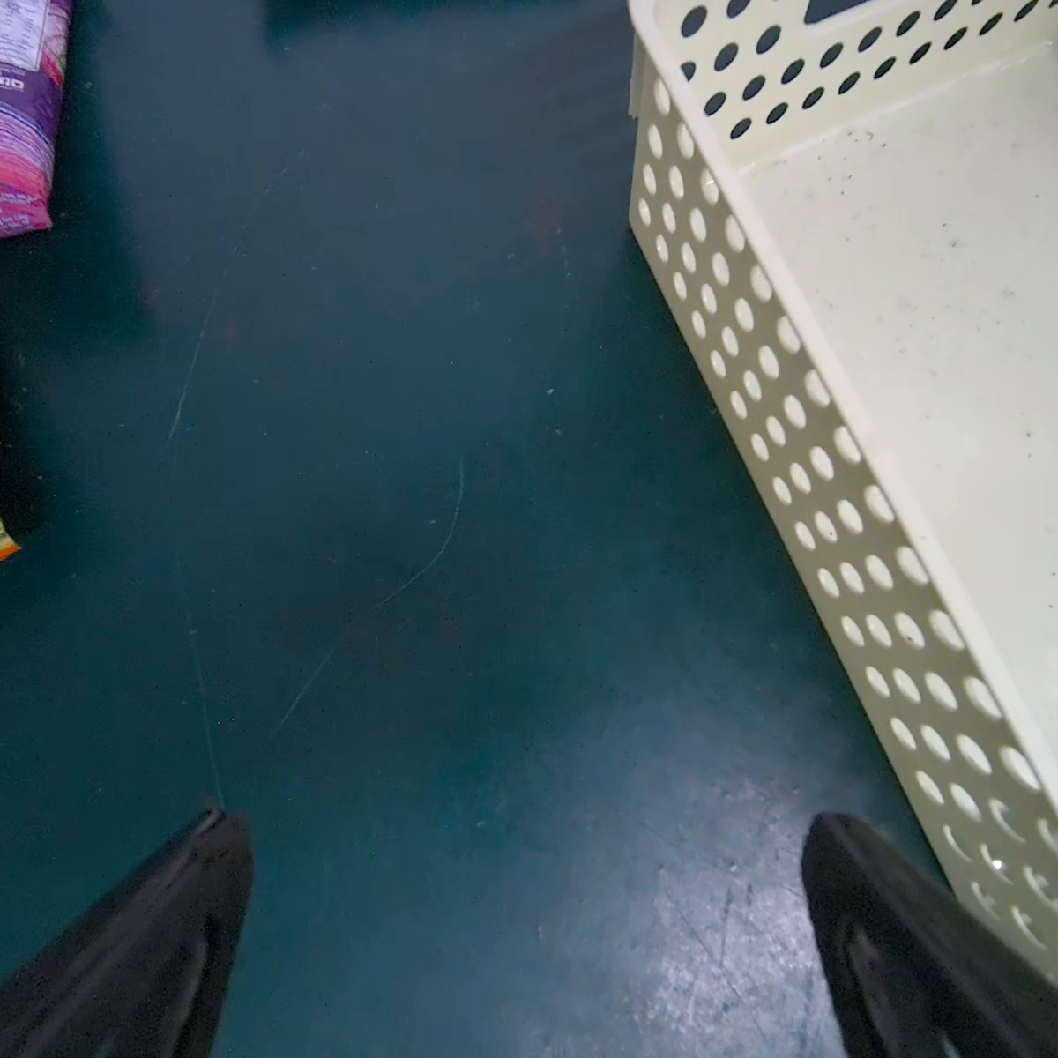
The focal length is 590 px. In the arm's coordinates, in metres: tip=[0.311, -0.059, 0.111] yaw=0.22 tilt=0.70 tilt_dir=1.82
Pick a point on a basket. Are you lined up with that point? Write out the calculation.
Basket: pixel (1009, 233)
Where the gripper would land if lowered vertically: (535, 753)
Error right in the picture ≈ 0.176 m
Error up in the picture ≈ 0.171 m
Picture right, in the arm's axes = (cos(yaw), sin(yaw)) = (cos(0.22), sin(0.22)) = (0.976, 0.218)
Picture up, in the arm's axes = (-sin(yaw), cos(yaw)) = (-0.218, 0.976)
Move = error right * picture right + error up * picture up = 0.176 * (0.976, 0.218) + 0.171 * (-0.218, 0.976) = (0.134, 0.205) m
Target = tip + move = (0.311, -0.059) + (0.134, 0.205) = (0.445, 0.146) m
Distance to move = sqrt(0.134^2 + 0.205^2) = 0.245 m
Lined up (within 0.02 m)? 0.245 >= 0.02, so no
